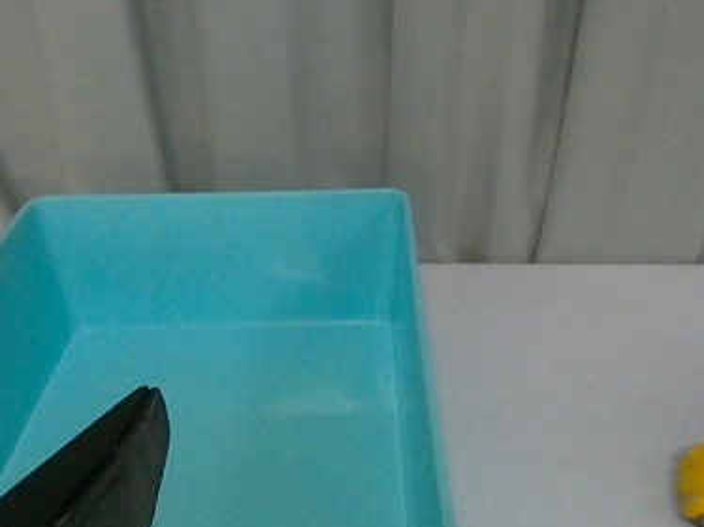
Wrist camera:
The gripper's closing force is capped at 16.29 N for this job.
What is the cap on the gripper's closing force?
16.29 N
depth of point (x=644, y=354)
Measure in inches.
about 19.4in
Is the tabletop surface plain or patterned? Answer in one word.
Plain
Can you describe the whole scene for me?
An open turquoise bin sits on a pale tabletop in front of a light grey curtain. A dark gripper finger reaches in from the lower left, and part of a yellow object shows at the right edge.
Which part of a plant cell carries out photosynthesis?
The chloroplast
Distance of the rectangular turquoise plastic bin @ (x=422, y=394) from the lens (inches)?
about 13.0in
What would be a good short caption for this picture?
Empty turquoise bin on a white table
